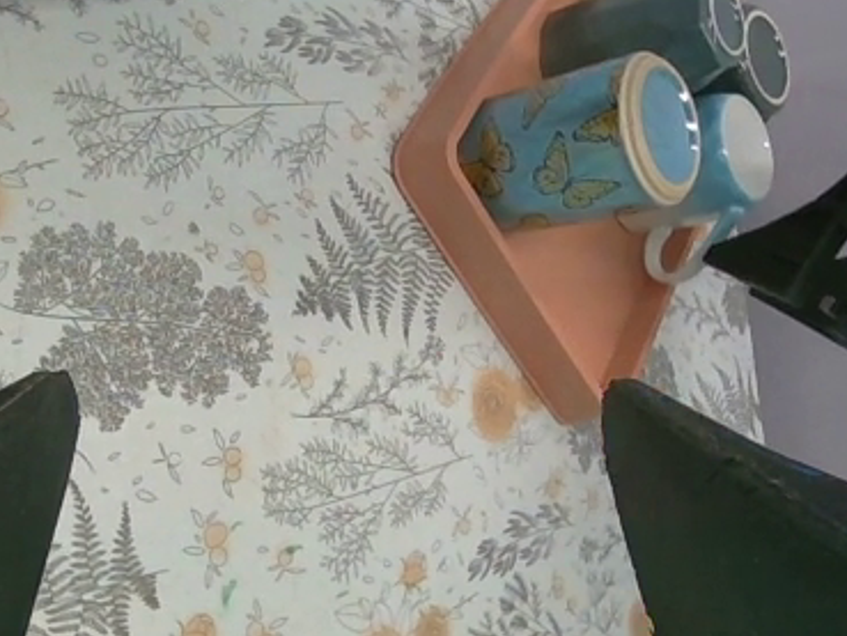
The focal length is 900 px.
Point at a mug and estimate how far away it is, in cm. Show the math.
Pixel: (737, 164)
Opposite edges: (649, 272), (756, 111)
Span in pixels = √((756 − 649)² + (272 − 111)²) = 193 px
True span ≈ 13.0 cm
Distance from the camera = focal length × true span / span in pixels = 900 × 13.0 / 193 = 60.6 cm
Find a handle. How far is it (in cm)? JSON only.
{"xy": [733, 214], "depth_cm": 59.8}
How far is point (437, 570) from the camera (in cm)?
50.8
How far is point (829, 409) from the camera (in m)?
0.796
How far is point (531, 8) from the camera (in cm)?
57.6
